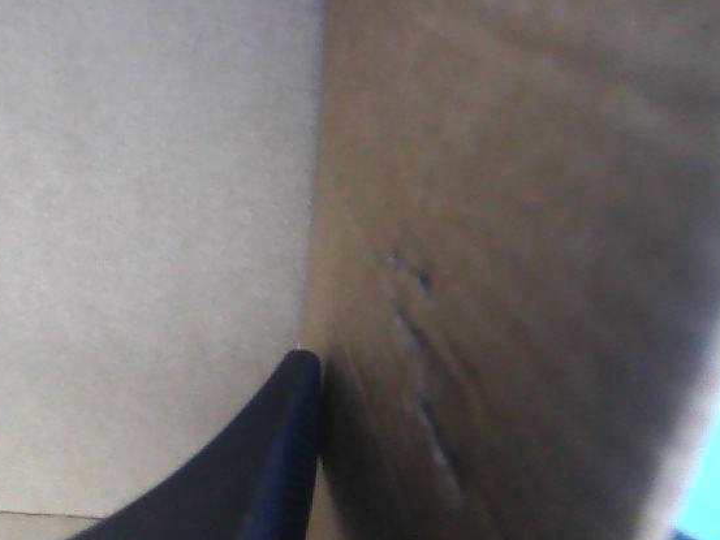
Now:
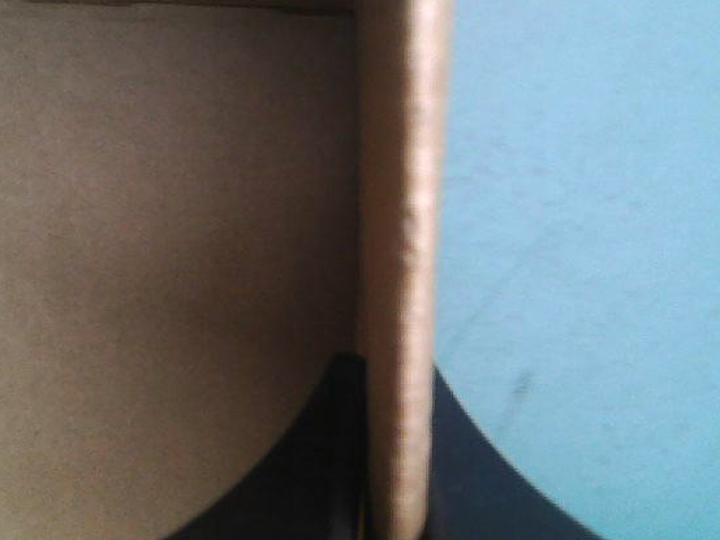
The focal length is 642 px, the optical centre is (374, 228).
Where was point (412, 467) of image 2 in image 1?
moved
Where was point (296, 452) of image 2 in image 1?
on the gripper
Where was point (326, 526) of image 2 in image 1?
on the gripper
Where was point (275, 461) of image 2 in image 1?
on the gripper
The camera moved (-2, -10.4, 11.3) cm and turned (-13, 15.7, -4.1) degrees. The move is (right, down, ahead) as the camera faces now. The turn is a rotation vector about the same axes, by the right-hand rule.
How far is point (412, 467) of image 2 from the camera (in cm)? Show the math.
Match in image 1: it moved, so can't triangulate
Depth ≈ 7.5 cm
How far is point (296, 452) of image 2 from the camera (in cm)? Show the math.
Match in image 1: it moves with the camera, so can't triangulate
Depth ≈ 8.4 cm
